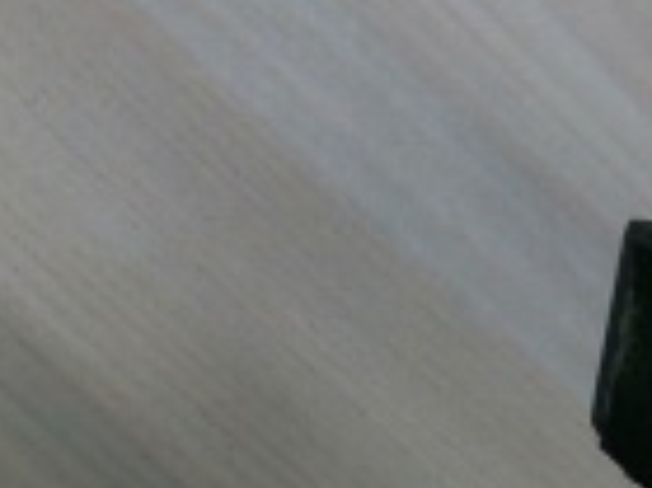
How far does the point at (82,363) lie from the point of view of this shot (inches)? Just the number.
5.2
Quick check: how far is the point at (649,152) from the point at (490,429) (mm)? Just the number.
46
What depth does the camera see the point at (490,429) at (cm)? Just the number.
14.9
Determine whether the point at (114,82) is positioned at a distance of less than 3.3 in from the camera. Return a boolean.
false
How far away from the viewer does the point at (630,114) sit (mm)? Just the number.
159
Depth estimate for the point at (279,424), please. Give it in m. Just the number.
0.140
